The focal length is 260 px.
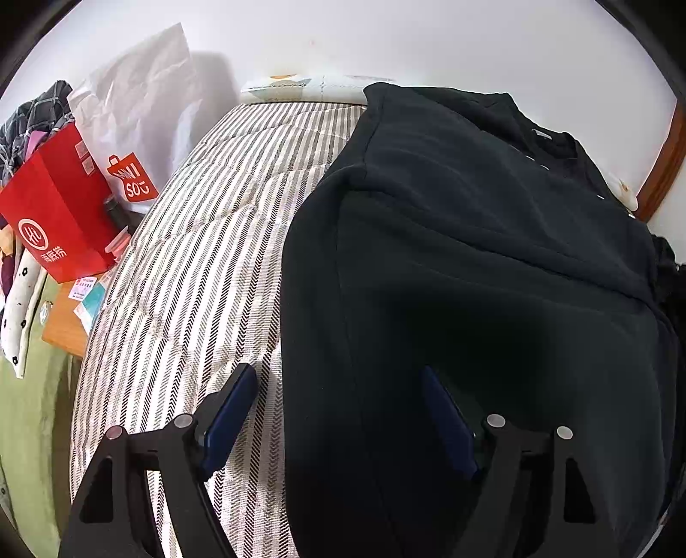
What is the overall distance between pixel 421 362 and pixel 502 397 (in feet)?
0.163

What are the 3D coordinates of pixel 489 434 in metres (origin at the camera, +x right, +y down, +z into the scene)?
(0.047, 0.043, 0.066)

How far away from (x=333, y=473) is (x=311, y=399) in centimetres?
3.4

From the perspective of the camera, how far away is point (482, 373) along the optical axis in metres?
0.114

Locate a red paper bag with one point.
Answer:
(56, 215)

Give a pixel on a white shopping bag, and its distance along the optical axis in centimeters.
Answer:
(142, 129), 21.9 centimeters

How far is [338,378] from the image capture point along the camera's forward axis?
11.0 centimetres

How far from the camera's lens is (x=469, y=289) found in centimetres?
12.5

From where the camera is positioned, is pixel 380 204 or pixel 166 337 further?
pixel 380 204

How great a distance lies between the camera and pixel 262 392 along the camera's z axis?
0.112m

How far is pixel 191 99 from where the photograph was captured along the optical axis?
24.6 centimetres

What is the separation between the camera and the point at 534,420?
0.100 m

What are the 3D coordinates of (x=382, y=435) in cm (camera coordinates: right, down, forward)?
(1.9, 5.9, 10.1)

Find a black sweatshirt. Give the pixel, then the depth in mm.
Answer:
(472, 258), 140 mm

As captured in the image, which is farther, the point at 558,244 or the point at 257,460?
the point at 558,244

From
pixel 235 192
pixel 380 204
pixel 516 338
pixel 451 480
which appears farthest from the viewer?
pixel 235 192

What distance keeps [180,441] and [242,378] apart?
4.1cm

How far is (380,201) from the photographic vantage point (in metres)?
0.154

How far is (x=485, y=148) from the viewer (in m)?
0.201

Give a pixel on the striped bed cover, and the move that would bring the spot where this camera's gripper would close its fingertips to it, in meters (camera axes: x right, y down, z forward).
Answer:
(193,279), offset (-0.085, -0.045, 0.008)

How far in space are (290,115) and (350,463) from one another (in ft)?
1.107
